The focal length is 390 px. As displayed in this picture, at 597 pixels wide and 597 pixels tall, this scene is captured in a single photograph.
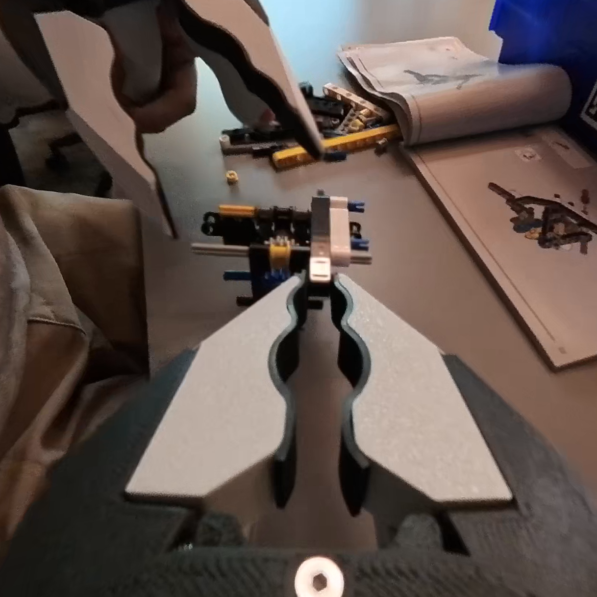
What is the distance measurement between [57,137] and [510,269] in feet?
6.00

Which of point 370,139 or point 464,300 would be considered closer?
point 464,300

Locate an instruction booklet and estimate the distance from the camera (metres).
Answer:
(564,237), 0.234 metres

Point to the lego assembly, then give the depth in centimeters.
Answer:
(299, 243), 16.6 centimeters

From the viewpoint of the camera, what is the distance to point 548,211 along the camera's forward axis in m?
0.25

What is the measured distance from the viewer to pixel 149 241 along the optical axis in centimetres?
25.5

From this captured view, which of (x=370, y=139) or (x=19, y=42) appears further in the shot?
(x=370, y=139)

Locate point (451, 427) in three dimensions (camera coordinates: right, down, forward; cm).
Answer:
(2.9, 2.5, 7.3)

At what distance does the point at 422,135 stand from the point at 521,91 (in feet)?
0.26

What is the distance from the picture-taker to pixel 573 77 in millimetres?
288

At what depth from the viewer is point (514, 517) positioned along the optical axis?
0.191ft

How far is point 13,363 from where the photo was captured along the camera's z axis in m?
0.22

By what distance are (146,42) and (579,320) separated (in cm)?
27.3

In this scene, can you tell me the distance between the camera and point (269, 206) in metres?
0.27

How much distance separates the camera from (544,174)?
0.27 metres

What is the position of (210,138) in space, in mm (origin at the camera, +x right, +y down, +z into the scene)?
(-68, -126, 321)

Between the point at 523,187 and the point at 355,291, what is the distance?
0.696 feet

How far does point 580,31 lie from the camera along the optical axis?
27.4cm

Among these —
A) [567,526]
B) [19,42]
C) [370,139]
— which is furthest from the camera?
[370,139]
